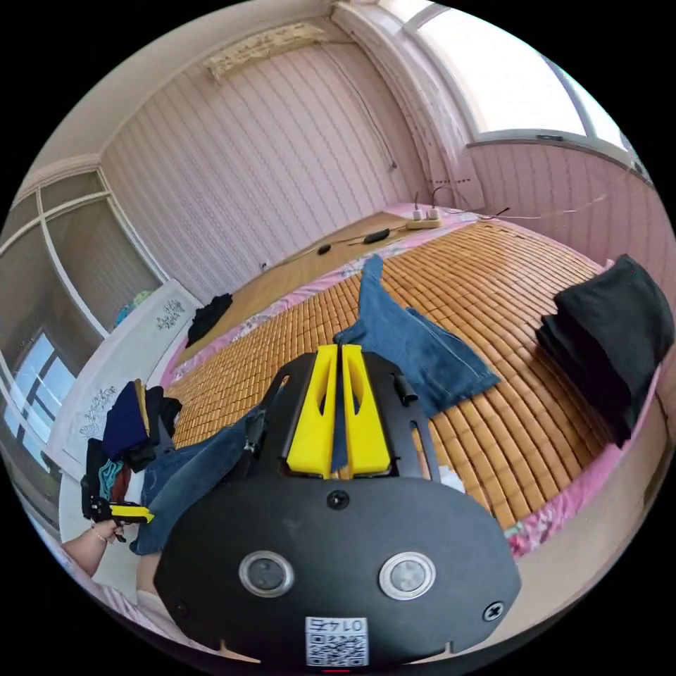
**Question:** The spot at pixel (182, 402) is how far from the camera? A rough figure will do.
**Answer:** 31 inches.

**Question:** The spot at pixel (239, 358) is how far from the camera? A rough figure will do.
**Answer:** 32 inches.

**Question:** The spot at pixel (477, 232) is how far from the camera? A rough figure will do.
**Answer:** 26 inches.

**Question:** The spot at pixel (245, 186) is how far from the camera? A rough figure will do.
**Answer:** 53 inches.

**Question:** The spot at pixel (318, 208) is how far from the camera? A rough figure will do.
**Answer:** 63 inches.

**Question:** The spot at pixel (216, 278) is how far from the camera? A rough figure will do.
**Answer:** 73 inches.

